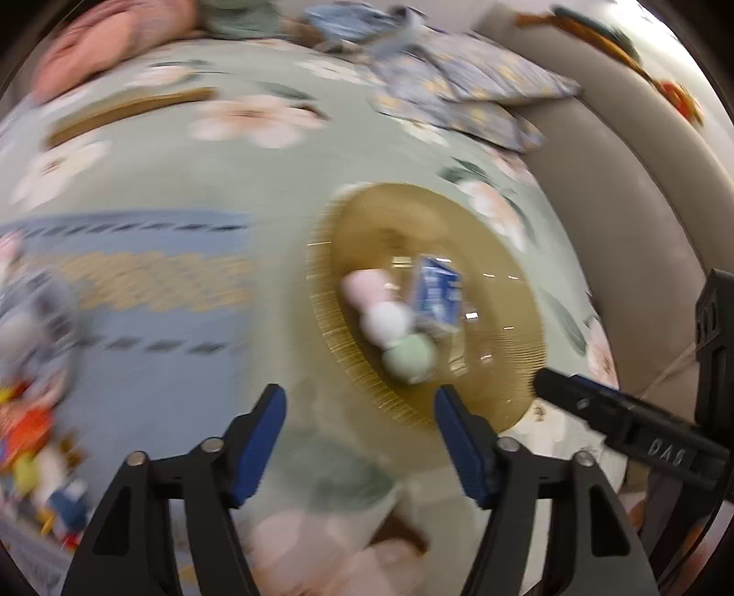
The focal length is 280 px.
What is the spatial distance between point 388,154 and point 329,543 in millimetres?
478

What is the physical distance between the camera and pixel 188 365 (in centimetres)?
17.9

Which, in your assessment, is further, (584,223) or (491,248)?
(584,223)

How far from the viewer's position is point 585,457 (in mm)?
60

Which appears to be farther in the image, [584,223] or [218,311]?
[584,223]

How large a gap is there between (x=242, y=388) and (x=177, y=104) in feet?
1.46

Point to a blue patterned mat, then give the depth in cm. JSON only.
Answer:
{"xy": [161, 293], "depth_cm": 18.8}

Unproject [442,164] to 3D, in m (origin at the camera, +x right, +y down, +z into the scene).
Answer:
(0.142, -0.264, 0.435)

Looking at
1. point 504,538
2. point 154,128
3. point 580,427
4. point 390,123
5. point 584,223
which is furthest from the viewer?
point 584,223

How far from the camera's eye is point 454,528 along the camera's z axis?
19.9cm

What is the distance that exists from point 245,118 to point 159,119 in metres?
0.14

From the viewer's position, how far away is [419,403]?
23.3 cm

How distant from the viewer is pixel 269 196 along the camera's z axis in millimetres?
268

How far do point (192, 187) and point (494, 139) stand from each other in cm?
69.3

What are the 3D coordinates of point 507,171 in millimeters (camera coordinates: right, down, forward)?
(353, -348, 559)

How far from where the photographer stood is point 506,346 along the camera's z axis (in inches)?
11.31

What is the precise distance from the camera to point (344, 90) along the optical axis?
44.7 cm

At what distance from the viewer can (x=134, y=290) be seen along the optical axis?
179 millimetres
